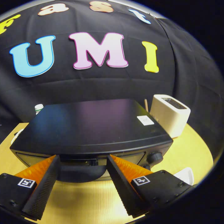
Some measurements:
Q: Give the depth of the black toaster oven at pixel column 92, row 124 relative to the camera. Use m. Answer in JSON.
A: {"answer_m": 0.202}
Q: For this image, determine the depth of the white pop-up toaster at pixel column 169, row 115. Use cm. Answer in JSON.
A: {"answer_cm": 39.7}
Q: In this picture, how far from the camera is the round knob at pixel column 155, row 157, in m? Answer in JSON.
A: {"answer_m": 0.168}
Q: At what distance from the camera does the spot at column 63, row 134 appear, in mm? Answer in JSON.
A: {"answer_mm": 167}
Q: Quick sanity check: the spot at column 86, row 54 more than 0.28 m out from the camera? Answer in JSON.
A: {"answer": true}
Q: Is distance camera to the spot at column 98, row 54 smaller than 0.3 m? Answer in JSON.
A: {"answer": false}
